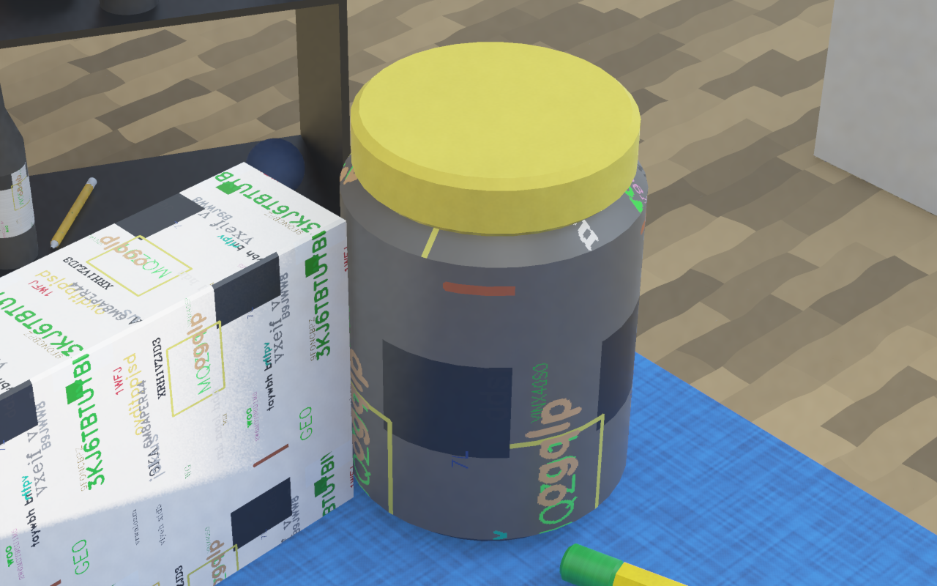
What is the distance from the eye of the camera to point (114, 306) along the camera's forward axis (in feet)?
1.36

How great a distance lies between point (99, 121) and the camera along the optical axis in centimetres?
234.0

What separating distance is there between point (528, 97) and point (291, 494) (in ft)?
0.37

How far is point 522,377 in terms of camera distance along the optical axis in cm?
44.4

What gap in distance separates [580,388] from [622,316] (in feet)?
0.06

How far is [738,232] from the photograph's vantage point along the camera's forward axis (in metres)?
2.16

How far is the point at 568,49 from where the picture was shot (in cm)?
250.7

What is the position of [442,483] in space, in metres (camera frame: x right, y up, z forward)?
(-0.006, -0.045, 0.463)

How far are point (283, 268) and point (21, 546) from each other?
83mm

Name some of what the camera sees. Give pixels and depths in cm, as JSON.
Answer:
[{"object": "jar", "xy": [493, 287], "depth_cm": 42.8}]

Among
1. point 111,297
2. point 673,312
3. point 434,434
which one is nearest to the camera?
point 111,297

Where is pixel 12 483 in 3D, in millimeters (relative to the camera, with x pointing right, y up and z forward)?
(-94, -39, 400)

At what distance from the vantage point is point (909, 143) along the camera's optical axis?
7.135ft

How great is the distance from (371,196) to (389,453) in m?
0.07

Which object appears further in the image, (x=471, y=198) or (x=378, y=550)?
(x=378, y=550)

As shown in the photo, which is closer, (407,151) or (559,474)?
(407,151)

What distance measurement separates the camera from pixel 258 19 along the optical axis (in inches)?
100.91

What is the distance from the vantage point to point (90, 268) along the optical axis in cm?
42.5
